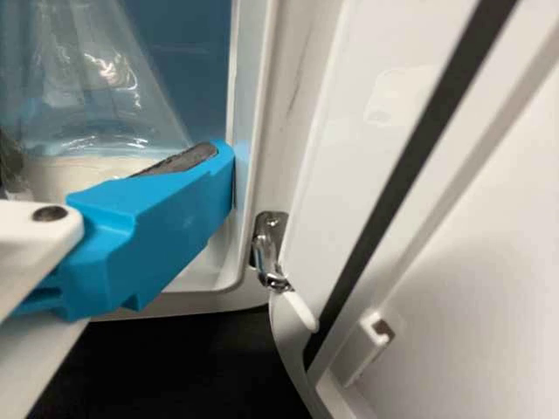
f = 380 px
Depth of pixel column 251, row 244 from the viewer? Approx. 5.7 in.
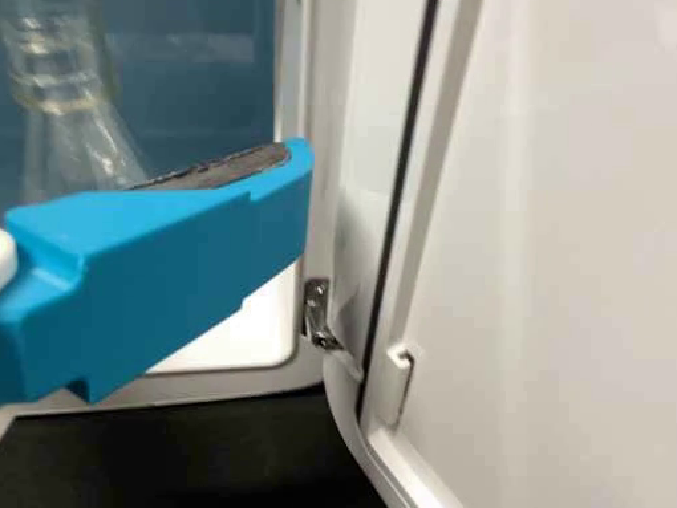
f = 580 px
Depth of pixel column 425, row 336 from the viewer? Approx. 7.3 in.
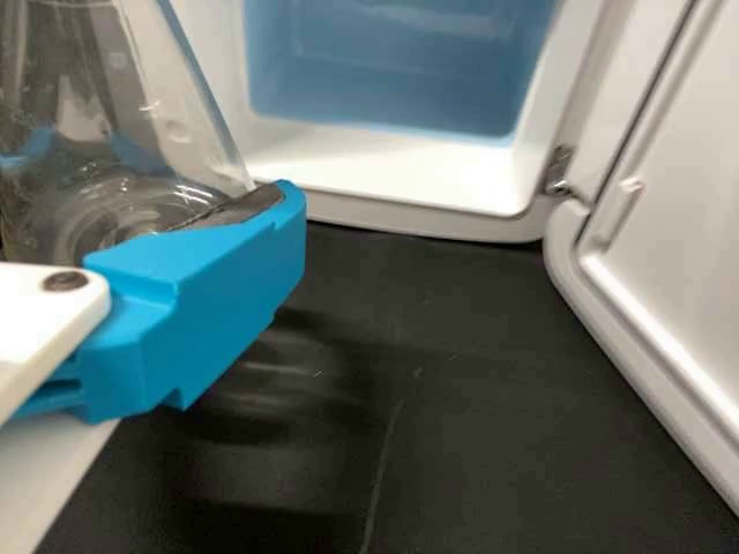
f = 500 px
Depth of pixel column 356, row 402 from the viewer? Approx. 9.8 in.
